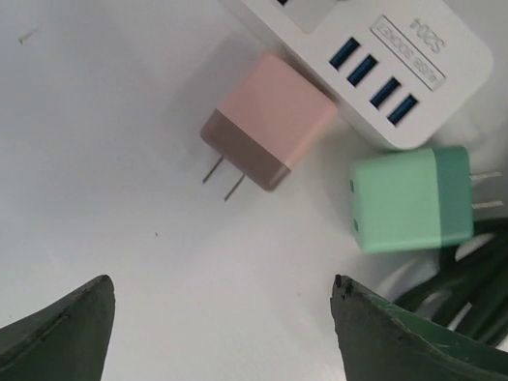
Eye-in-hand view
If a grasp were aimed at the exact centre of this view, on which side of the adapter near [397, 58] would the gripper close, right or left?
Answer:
Left
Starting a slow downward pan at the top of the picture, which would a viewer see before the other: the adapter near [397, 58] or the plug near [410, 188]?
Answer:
The adapter
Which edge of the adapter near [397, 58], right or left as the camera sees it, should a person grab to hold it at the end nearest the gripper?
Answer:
Left
